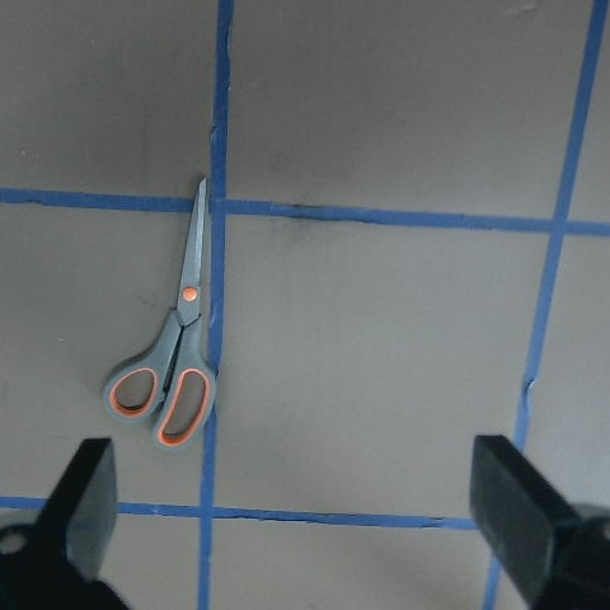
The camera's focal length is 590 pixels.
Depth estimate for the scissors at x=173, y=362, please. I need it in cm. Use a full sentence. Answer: The distance from the camera to the scissors at x=173, y=362 comes out to 45 centimetres.
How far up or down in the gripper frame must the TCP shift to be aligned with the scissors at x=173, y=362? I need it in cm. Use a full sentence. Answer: The TCP, moving up or down in the gripper frame to center on the scissors at x=173, y=362, needs to go 6 centimetres down.
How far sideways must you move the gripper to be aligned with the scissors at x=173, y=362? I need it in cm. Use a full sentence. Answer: The TCP must translate sideways to align with the scissors at x=173, y=362, by 8 centimetres left.
